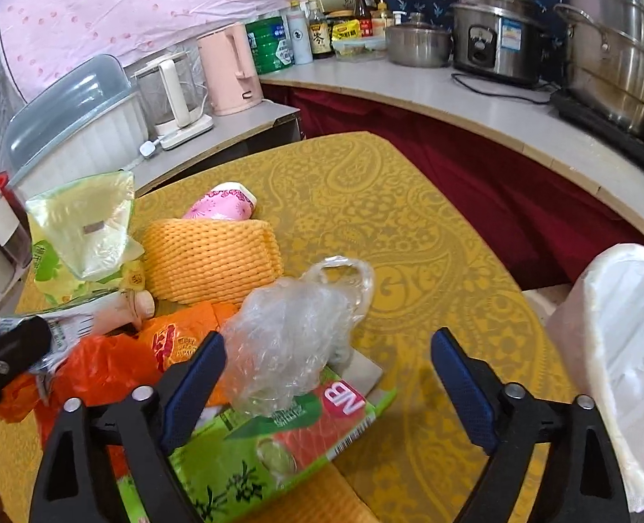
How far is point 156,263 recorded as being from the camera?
20.2cm

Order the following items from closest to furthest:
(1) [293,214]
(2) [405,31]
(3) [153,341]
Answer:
(3) [153,341] < (1) [293,214] < (2) [405,31]

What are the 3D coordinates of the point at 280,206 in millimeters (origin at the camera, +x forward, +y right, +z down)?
(282, -42, -56)

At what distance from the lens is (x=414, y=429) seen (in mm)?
132

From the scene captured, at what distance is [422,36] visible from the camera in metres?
0.498

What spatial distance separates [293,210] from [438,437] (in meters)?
0.231

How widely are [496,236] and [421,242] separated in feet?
1.303

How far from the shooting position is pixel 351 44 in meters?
0.616

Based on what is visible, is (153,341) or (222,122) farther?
(222,122)

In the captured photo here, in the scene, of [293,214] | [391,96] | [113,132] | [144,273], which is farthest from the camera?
[113,132]

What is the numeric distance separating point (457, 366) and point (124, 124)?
2.283 ft

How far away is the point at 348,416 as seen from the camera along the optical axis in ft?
0.406

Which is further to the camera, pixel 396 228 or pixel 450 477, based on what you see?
pixel 396 228

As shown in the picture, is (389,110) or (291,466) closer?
(291,466)

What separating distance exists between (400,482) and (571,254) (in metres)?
0.477

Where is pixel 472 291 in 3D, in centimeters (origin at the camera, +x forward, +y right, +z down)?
(18.5, 11.0, 2.2)

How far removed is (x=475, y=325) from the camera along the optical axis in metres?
0.168

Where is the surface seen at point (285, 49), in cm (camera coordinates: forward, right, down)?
(67.9, -11.5, -64.4)

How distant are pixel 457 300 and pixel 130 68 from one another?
3.032ft

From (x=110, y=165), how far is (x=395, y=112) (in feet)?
2.043

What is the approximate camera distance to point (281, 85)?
642 millimetres

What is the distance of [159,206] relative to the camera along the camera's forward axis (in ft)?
1.081

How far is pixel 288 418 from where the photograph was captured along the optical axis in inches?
4.82
